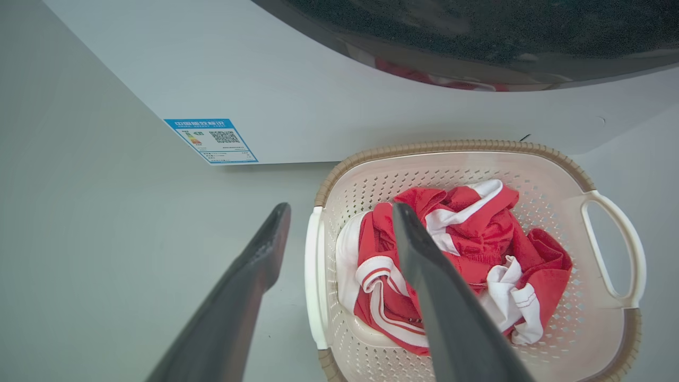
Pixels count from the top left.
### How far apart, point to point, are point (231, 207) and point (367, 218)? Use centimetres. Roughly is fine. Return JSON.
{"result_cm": 21}

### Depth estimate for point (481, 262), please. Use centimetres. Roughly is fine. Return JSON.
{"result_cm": 29}

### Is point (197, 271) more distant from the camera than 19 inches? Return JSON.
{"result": false}

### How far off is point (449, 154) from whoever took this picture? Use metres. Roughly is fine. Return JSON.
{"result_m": 0.28}

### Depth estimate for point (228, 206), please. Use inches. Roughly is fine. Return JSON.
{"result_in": 16}

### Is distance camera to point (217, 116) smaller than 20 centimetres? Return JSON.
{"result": false}

